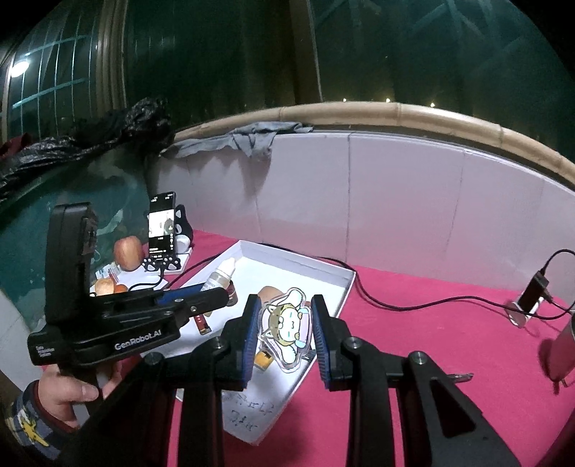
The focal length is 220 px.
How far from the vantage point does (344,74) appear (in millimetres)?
367

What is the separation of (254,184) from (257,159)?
55 millimetres

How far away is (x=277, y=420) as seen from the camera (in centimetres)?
19.9

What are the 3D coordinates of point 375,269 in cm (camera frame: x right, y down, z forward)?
(17.9, 5.4, 41.6)

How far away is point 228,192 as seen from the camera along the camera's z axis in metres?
0.48

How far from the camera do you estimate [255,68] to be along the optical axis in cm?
40.5

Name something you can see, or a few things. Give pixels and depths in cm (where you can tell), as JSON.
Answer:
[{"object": "flat cartoon-figure charm", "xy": [288, 322]}, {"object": "metal cup", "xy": [564, 345]}, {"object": "apple", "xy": [128, 253], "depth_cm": 43.3}, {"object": "tray", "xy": [345, 287], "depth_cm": 37.8}]

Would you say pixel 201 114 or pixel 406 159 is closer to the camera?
pixel 406 159

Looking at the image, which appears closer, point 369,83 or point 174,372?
point 174,372

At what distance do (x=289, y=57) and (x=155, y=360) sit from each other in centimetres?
54.6

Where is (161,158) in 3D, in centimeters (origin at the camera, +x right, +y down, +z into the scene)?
(-35.0, -23.8, 52.3)

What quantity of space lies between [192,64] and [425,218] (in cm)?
73.5

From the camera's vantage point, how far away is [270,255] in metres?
0.44

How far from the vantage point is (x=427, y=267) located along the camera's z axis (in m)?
0.36

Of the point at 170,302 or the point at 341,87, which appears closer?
the point at 170,302

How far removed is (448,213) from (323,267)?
0.800 ft

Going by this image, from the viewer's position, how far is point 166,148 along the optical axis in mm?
483

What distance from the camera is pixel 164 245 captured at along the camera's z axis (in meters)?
0.44
